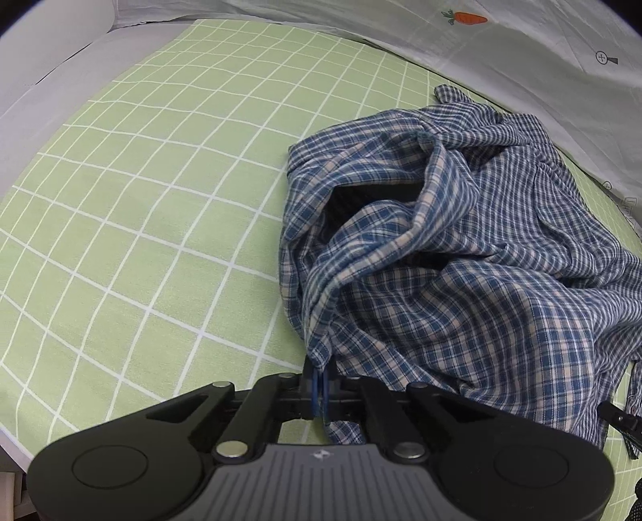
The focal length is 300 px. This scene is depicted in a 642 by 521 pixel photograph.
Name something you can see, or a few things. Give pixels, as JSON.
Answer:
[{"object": "shirt", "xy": [462, 281]}]

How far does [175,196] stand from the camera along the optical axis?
0.695 feet

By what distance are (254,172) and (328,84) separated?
0.176 metres

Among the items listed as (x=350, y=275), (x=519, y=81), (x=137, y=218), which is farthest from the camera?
(x=519, y=81)

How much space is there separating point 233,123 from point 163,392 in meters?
0.243

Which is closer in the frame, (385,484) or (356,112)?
(385,484)

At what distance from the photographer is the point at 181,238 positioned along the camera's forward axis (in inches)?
7.91

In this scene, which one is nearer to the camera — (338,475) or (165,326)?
(338,475)

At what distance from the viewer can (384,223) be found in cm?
15.4

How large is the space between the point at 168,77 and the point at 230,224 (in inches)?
10.07

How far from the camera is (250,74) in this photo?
28.5 centimetres

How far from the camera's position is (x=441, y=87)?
32.4 centimetres

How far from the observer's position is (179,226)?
204 mm

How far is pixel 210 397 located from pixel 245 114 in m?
0.275

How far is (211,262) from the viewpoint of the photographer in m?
0.199

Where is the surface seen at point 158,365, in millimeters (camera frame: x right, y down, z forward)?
(-104, 47, 169)

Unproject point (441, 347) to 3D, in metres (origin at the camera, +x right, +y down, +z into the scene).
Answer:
(0.078, 0.036, 0.183)

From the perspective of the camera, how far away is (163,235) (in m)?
0.199
